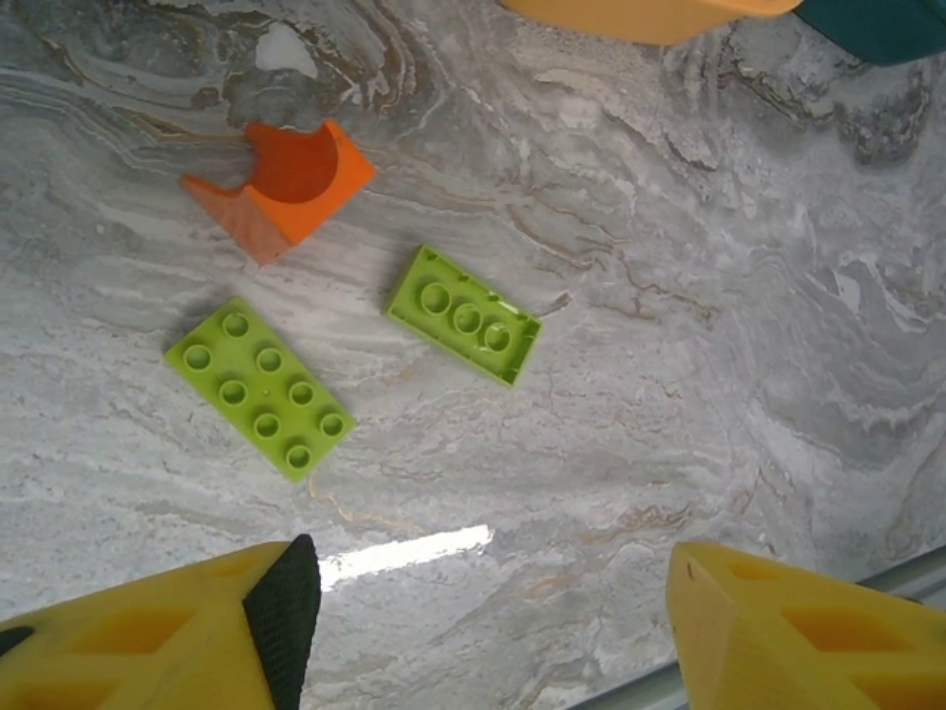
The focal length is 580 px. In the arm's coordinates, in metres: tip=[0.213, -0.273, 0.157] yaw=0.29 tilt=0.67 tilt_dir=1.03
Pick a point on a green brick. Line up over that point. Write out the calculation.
Green brick: pixel (231, 358)
Where the gripper would land: (304, 449)
Error right in the picture ≈ -0.024 m
Error up in the picture ≈ 0.033 m
Picture right, in the arm's axes = (cos(yaw), sin(yaw)) = (cos(0.29), sin(0.29)) = (0.958, 0.286)
Picture up, in the arm's axes = (-sin(yaw), cos(yaw)) = (-0.286, 0.958)
Move = error right · picture right + error up · picture up = -0.024 · (0.958, 0.286) + 0.033 · (-0.286, 0.958) = (-0.032, 0.025) m
Target = tip + move = (0.213, -0.273) + (-0.032, 0.025) = (0.181, -0.248) m
Length of the move = √((-0.032)² + 0.025²) = 0.041 m
Already lined up (within 0.02 m)? 0.041 ≥ 0.02, so no
